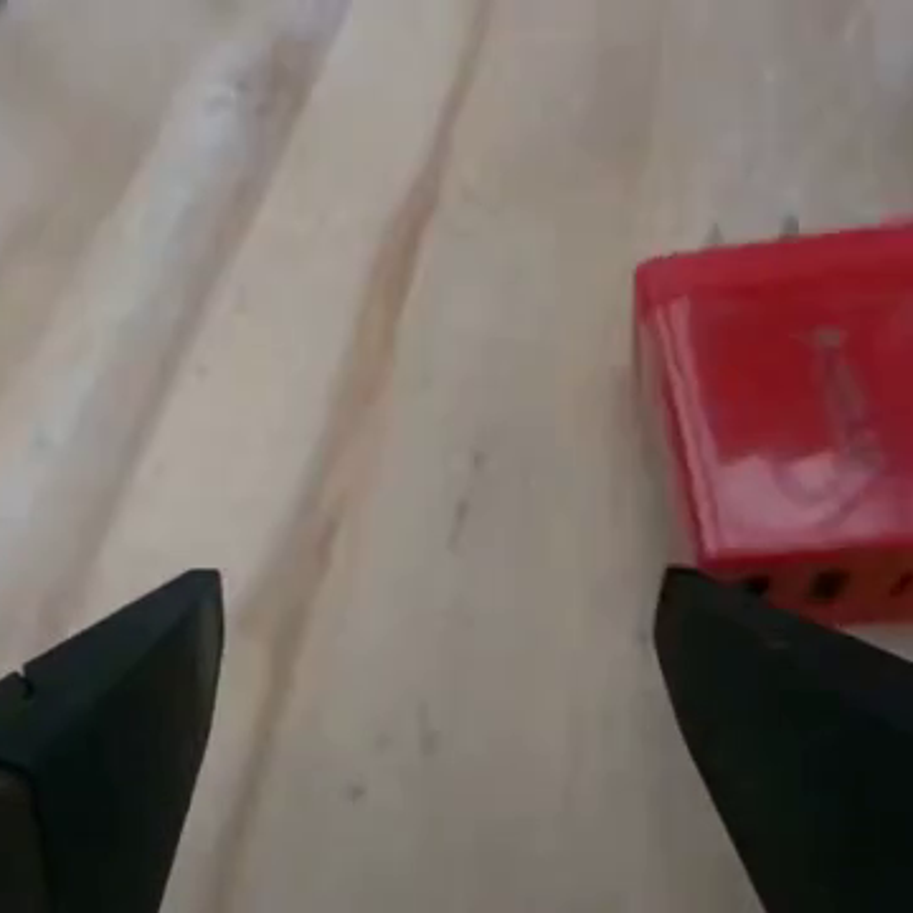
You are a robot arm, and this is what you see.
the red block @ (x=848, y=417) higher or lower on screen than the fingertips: Higher
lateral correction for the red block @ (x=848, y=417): Right
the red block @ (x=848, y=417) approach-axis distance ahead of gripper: 0.9 cm
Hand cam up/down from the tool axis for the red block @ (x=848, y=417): Up
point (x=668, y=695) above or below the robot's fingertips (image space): Below
